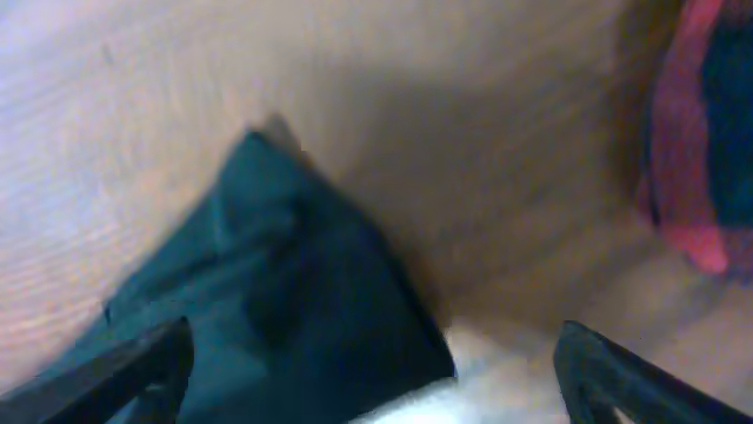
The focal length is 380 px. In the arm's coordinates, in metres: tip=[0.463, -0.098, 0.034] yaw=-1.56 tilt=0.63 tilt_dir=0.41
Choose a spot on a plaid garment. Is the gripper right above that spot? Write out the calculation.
Plaid garment: at (694, 153)
Where the gripper would land: (406, 325)
Error right in the picture: about 0.080 m
Error up in the picture: about 0.049 m
Picture right, in the arm's axes = (cos(yaw), sin(yaw)) = (cos(-1.56), sin(-1.56)) = (0.011, -1.000)
Picture up, in the arm's axes = (-sin(yaw), cos(yaw)) = (1.000, 0.011)
Move = error right * picture right + error up * picture up = 0.080 * (0.011, -1.000) + 0.049 * (1.000, 0.011) = (0.050, -0.079) m
Target = tip + move = (0.463, -0.098) + (0.050, -0.079) = (0.513, -0.177) m
Length of the move = sqrt(0.050^2 + (-0.079)^2) = 0.093 m
Lined up (within 0.02 m)? 0.093 >= 0.02, so no
